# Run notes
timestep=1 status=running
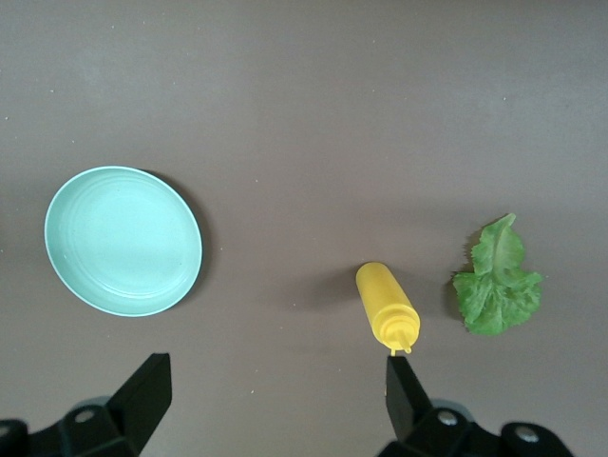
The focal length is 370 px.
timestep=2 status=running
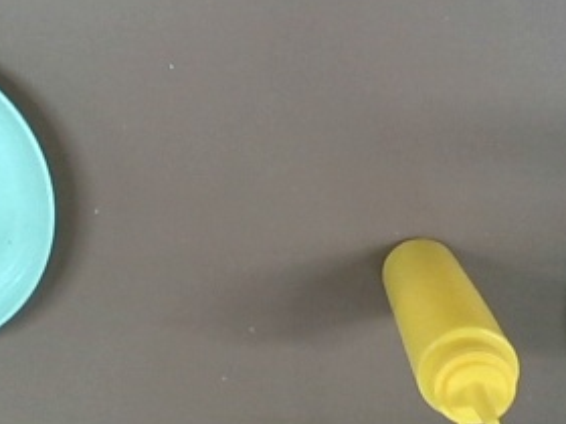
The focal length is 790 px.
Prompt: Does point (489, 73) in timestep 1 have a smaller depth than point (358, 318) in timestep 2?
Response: Yes.

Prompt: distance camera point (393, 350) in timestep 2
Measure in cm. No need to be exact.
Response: 52 cm.

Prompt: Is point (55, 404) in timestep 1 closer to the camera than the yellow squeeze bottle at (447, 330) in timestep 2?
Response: No.

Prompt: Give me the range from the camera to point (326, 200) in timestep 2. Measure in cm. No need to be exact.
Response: 49 cm.

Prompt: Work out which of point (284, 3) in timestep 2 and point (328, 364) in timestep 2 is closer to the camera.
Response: Point (284, 3) in timestep 2.

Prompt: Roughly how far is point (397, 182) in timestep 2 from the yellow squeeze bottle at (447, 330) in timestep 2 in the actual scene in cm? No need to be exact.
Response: 14 cm.

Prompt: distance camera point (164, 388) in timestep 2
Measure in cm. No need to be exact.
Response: 53 cm.

